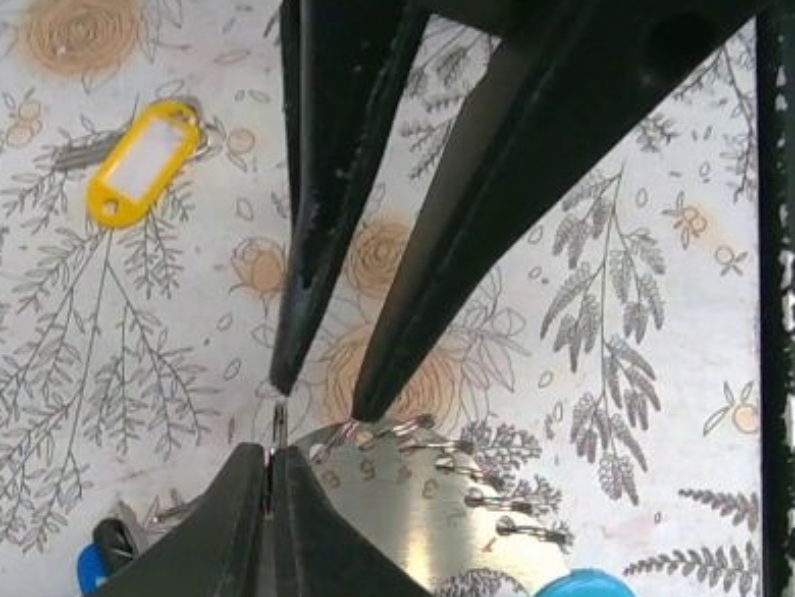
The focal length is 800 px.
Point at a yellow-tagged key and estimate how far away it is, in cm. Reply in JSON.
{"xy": [164, 135], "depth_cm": 26.2}
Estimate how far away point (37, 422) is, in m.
0.239
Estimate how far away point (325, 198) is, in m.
0.118
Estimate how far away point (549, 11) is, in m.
0.100
